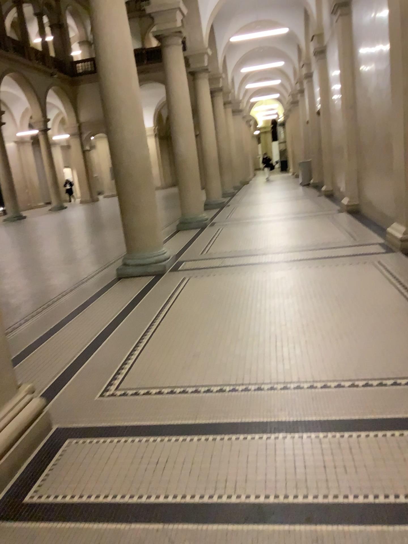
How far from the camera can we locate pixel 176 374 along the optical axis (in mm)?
3156

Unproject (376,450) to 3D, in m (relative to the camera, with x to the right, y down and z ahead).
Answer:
(0.81, 0.86, 2.10)

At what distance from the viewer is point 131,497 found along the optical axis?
6.49 feet

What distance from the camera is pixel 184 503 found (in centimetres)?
188

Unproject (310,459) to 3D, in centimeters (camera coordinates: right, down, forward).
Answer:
(50, 90, 210)

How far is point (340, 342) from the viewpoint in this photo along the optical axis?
3.39 meters

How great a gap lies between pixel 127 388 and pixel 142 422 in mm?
475

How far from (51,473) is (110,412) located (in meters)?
0.56

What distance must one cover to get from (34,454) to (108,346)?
59.4 inches

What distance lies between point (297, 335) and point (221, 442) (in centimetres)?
147

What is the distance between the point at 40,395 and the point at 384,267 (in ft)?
11.7

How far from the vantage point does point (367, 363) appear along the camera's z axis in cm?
301

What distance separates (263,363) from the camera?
3162 millimetres

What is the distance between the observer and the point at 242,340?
362cm

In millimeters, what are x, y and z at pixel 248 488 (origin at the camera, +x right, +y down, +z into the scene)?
(196, 958, 1944)

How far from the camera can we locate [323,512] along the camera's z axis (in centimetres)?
180

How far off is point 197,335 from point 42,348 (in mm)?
1366

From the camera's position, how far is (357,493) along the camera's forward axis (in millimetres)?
1866
